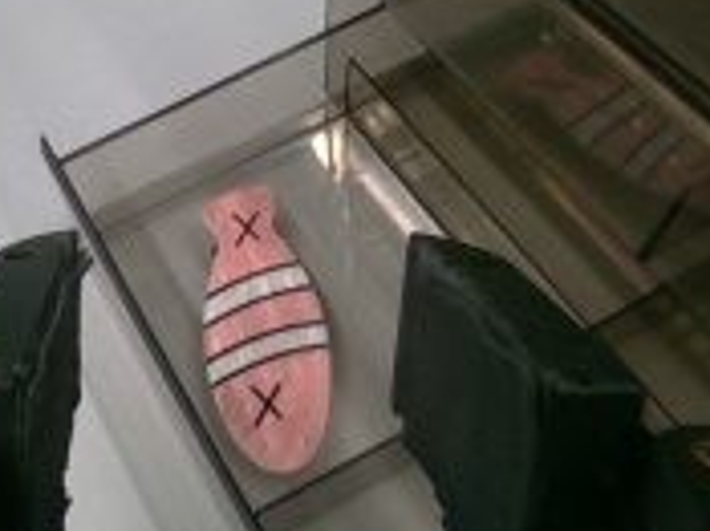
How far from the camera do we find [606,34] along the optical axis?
0.130m

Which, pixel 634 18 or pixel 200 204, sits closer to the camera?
pixel 634 18

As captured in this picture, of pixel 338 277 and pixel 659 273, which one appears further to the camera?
pixel 338 277

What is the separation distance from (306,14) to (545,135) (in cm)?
9.8

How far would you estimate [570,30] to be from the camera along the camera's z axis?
0.443ft

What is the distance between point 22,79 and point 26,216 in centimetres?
4.4

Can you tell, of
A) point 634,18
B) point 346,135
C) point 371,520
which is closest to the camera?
point 634,18

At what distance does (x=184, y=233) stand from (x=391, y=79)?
0.055 metres

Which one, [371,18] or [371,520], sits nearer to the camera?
[371,520]

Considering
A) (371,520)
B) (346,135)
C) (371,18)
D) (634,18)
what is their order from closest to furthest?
(634,18) → (371,520) → (371,18) → (346,135)

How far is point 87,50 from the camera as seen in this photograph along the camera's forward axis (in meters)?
0.217

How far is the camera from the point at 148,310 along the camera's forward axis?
17.8 centimetres

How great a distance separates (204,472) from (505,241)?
0.072 metres

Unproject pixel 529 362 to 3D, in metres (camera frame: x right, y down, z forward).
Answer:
(0.013, 0.008, 0.074)

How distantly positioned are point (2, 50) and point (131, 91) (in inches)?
1.55

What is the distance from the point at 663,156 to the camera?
0.131 metres

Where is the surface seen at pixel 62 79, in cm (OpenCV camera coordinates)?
(-7.3, -4.7, 21.2)

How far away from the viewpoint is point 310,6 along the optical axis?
22.9cm

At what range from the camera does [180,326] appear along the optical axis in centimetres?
17.7

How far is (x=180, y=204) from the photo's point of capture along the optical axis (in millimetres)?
190

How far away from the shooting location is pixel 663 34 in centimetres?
12.1

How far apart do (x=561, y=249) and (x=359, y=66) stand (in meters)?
0.054

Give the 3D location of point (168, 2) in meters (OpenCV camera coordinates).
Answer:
(-0.049, -0.070, 0.228)
